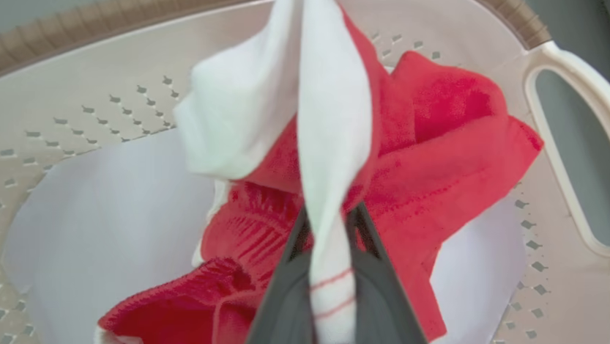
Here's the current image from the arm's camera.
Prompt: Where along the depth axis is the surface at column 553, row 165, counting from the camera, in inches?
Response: 6.7in.

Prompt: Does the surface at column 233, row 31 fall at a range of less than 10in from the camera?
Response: Yes.

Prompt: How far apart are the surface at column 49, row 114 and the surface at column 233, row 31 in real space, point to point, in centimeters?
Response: 9.8cm.

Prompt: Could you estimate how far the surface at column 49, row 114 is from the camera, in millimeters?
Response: 179mm.

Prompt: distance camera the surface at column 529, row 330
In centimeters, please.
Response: 18.5cm.

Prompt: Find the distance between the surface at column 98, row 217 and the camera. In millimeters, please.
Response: 215mm.

